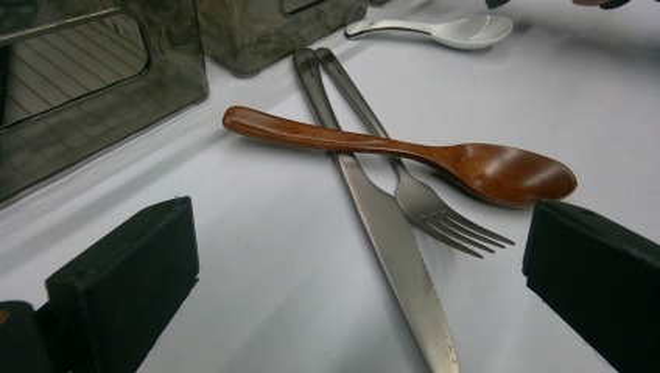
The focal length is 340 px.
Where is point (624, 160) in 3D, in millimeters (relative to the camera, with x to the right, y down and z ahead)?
(188, -16, 213)

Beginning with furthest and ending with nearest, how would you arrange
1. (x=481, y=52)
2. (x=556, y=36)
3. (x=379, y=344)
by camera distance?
(x=556, y=36) → (x=481, y=52) → (x=379, y=344)

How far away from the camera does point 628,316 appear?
0.199 ft

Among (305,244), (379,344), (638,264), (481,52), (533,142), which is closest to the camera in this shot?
(638,264)

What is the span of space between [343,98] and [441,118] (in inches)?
2.58

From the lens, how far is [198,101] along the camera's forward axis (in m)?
0.201

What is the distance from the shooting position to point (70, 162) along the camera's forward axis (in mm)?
157

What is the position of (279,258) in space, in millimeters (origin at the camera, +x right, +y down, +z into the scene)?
(-22, 31, 146)

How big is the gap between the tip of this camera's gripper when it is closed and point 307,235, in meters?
0.048

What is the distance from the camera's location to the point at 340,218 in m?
0.162

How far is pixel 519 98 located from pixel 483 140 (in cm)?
6.6

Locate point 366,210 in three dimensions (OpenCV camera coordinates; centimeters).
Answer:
(1.7, 1.1, 16.1)

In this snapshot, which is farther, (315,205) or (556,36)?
(556,36)

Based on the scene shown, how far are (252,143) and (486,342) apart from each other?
0.478ft

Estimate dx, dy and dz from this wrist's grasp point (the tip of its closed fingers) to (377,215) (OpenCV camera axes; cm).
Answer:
(1.3, 0.6, 4.6)

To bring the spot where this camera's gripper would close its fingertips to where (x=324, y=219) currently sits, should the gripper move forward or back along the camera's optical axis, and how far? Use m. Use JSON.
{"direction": "forward", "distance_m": 0.047}

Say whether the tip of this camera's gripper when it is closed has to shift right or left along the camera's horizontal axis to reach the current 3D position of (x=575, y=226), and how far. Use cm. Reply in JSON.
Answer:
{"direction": "right", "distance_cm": 4.1}

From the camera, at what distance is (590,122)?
237 mm

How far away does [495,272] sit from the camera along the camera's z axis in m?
0.151

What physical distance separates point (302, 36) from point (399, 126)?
100 mm

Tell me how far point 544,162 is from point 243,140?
162 mm

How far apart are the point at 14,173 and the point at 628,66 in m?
0.440

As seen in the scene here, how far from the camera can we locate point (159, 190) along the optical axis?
0.162 m

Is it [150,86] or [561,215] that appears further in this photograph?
[150,86]

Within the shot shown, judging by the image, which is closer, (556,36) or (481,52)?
(481,52)

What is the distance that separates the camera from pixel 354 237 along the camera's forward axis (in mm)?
156

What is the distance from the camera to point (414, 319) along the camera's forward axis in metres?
0.131
